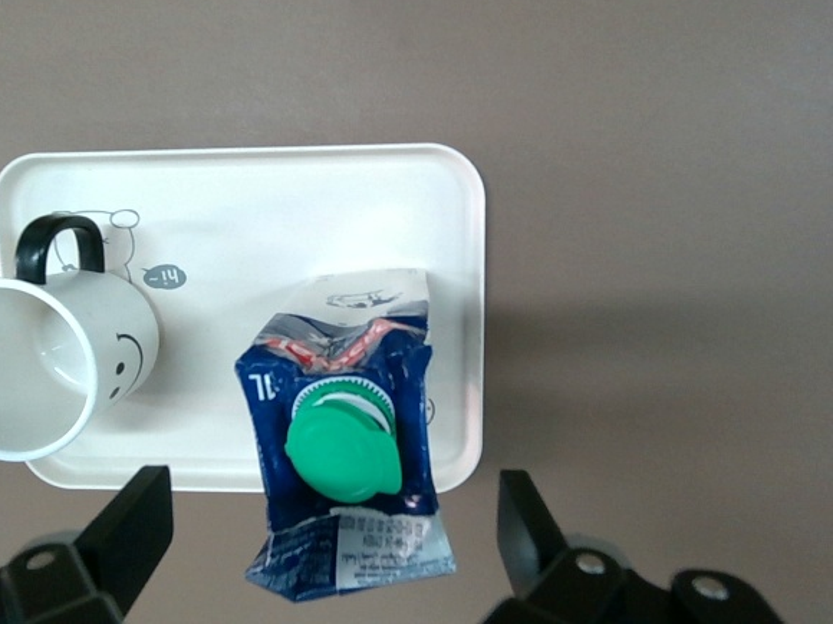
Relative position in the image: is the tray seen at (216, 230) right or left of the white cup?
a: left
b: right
b
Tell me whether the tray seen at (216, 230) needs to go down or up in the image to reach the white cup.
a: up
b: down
b
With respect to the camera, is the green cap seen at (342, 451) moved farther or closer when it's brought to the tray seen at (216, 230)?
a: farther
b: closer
a
